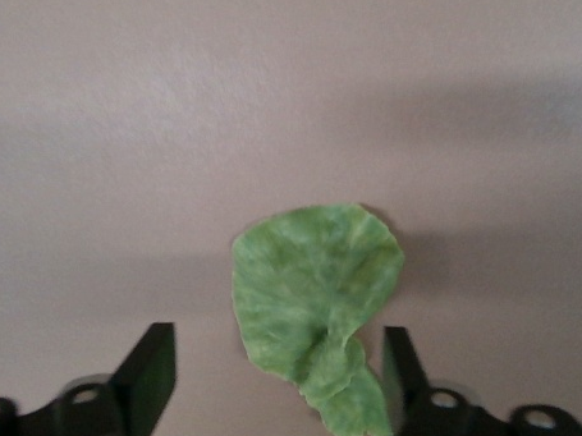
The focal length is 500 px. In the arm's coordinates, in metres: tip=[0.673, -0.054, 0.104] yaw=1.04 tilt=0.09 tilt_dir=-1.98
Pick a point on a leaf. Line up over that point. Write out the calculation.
Leaf: pixel (314, 302)
Spot straight below the gripper: (306, 273)
Offset right in the image ≈ 0.003 m
Offset up in the image ≈ -0.015 m
Image right, in the arm's axes = (cos(yaw), sin(yaw)) = (cos(1.04), sin(1.04)) = (0.506, 0.862)
Image up, in the arm's axes = (-sin(yaw), cos(yaw)) = (-0.862, 0.506)
Move = offset right * image right + offset up * image up = 0.003 * (0.506, 0.862) + (-0.015) * (-0.862, 0.506) = (0.014, -0.005) m
New position = tip + move = (0.673, -0.054) + (0.014, -0.005) = (0.687, -0.059) m
Length of the move = sqrt(0.014^2 + (-0.005)^2) = 0.015 m
Lined up to begin with (within 0.02 m)? 0.015 < 0.02, so yes
